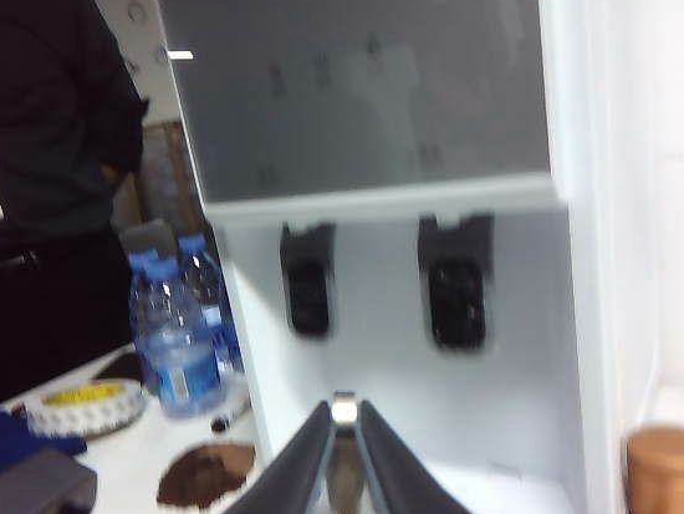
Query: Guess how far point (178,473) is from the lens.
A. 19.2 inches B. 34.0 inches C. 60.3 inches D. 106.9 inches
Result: A
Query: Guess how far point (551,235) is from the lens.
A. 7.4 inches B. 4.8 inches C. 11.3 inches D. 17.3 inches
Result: C
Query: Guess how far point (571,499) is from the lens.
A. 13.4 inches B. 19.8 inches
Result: A
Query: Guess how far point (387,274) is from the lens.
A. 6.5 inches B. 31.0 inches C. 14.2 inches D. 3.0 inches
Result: C
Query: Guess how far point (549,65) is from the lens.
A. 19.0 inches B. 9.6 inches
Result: B
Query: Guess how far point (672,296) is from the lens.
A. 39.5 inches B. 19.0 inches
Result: B
